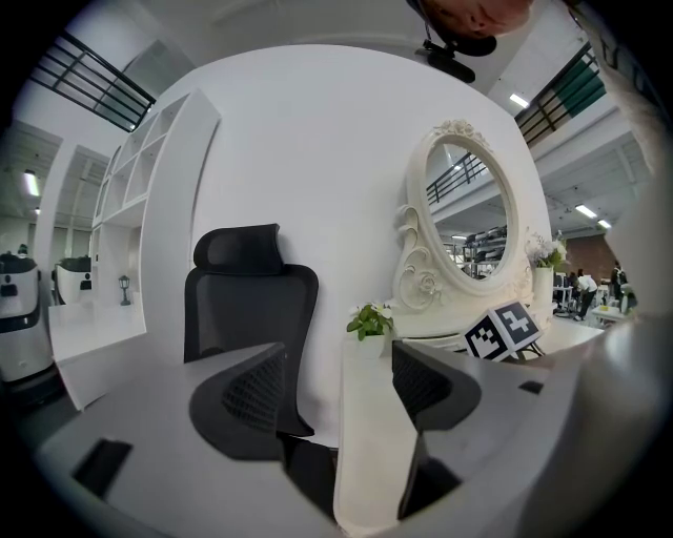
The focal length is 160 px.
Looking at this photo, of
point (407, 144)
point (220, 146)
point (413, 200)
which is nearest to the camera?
point (413, 200)

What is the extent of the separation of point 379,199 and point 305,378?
0.73 metres

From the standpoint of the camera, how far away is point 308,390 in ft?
1.73

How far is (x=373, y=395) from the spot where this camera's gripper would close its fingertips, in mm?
247

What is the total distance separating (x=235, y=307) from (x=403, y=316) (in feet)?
1.70

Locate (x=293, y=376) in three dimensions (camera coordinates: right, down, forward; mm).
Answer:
(-123, 295, 369)

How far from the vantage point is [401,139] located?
1.687 ft

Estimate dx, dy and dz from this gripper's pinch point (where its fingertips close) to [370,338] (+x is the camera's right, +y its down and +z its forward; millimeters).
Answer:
(67, 118, 247)

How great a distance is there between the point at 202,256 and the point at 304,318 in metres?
0.42

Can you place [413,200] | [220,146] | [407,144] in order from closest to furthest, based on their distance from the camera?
[413,200]
[407,144]
[220,146]

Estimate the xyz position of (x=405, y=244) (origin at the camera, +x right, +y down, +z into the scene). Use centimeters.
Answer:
(20.3, -7.2, 46.4)

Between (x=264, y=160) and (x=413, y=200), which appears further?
(x=264, y=160)

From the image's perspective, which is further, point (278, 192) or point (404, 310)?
point (278, 192)

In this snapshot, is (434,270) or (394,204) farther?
(394,204)

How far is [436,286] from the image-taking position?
17.36 inches

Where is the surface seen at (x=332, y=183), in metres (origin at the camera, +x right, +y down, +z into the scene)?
(-0.024, -0.309, 0.539)

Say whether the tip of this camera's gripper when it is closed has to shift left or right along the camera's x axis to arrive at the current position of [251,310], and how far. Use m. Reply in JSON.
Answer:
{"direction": "left", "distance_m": 0.275}

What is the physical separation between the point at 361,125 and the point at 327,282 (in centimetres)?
65.6

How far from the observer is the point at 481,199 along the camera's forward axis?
460mm

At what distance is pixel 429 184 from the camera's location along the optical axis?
468mm

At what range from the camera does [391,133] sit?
51.7 centimetres

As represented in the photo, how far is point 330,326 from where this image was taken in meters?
0.54

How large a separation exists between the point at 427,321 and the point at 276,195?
26.09 inches

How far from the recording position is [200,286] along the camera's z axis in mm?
472

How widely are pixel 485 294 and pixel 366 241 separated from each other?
1.514ft

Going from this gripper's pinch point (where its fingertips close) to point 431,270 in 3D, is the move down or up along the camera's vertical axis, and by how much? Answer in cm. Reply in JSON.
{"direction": "up", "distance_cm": 4.5}

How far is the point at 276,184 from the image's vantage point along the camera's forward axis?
0.55 metres
